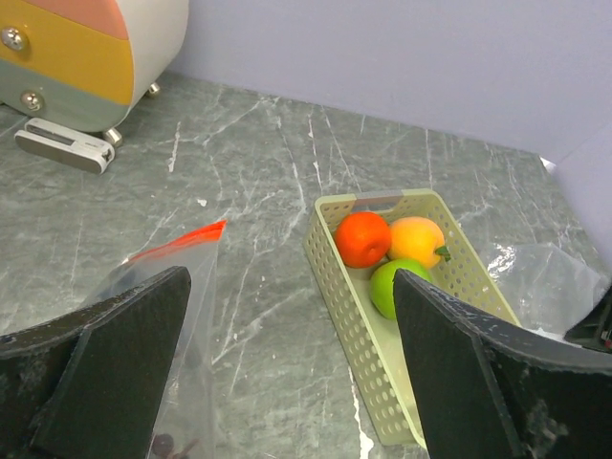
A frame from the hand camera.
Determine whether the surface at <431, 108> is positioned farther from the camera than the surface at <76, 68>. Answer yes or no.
Yes.
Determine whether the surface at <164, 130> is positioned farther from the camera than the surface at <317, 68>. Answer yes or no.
No.
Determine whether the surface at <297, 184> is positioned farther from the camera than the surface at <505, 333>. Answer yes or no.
Yes.
